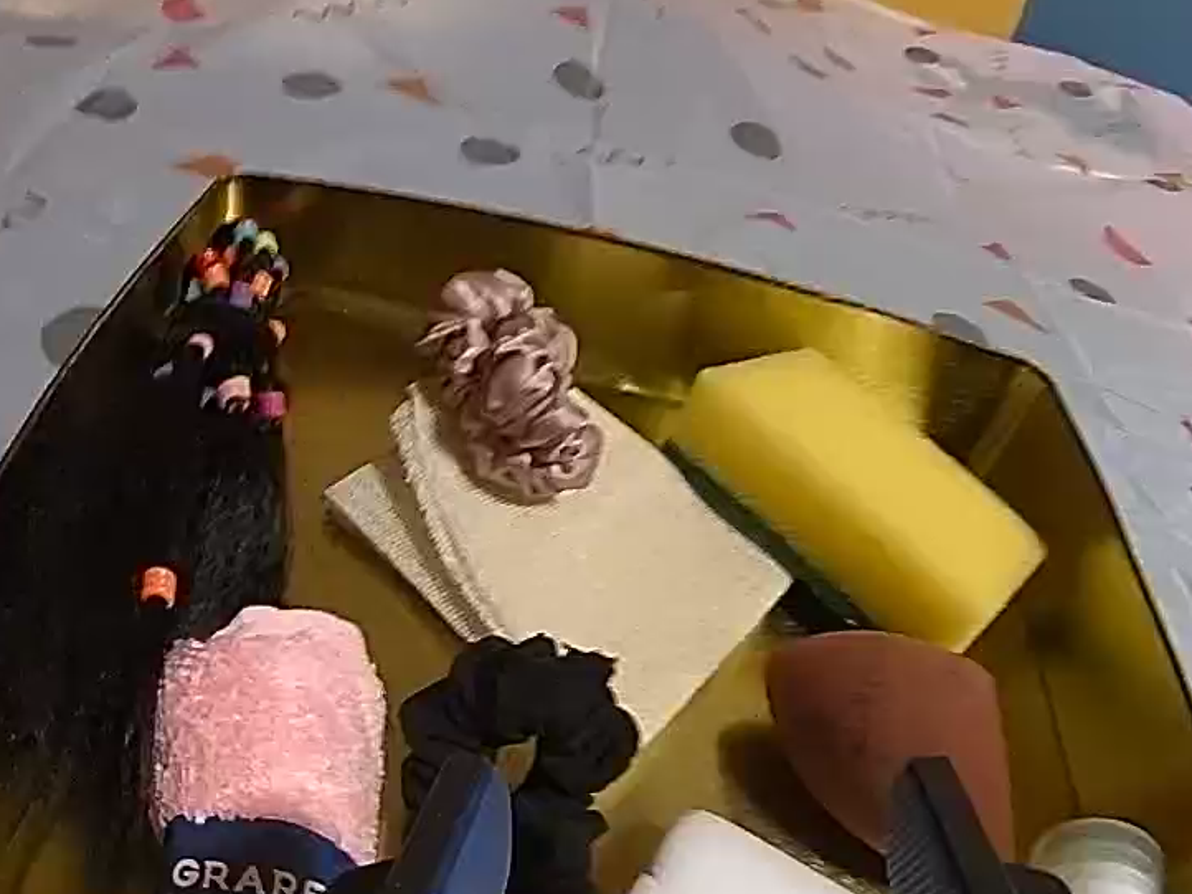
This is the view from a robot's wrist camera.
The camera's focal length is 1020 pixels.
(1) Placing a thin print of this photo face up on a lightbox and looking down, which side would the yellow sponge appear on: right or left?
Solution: right
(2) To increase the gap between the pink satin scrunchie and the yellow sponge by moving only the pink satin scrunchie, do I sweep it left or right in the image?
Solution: left
